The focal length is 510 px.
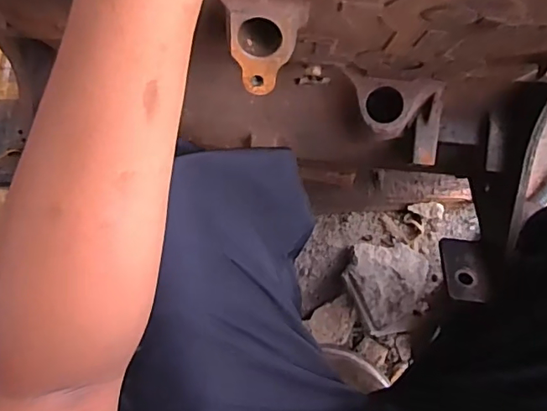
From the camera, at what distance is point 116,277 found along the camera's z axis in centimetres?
24.2

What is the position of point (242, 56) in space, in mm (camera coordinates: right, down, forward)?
(-20, -94, 327)

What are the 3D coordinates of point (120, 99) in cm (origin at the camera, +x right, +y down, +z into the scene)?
(-6.5, -4.5, 21.4)

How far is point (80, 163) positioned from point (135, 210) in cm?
3.4

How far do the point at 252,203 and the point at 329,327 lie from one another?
425mm

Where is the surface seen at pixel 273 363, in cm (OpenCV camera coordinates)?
(0.0, 12.1, 38.4)

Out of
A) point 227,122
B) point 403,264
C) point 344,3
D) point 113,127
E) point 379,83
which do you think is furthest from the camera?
point 403,264

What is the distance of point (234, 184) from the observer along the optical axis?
33.6 cm

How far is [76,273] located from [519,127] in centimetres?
40.6

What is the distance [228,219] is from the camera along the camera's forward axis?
1.108 ft

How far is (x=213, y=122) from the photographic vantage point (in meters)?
0.531

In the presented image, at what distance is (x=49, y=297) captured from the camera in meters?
0.235

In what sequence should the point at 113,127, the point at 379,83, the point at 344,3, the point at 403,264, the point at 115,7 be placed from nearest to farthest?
the point at 115,7 < the point at 113,127 < the point at 344,3 < the point at 379,83 < the point at 403,264

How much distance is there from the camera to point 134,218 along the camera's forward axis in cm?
24.1

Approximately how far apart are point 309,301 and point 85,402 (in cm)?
50.5

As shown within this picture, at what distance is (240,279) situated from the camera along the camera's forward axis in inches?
13.84

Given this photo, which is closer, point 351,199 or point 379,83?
point 379,83

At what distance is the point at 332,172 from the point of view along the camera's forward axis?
0.688 m

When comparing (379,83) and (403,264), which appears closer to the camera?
(379,83)

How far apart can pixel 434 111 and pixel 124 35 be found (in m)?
0.355

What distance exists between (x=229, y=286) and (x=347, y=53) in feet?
0.638

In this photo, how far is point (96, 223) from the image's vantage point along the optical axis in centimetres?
22.9
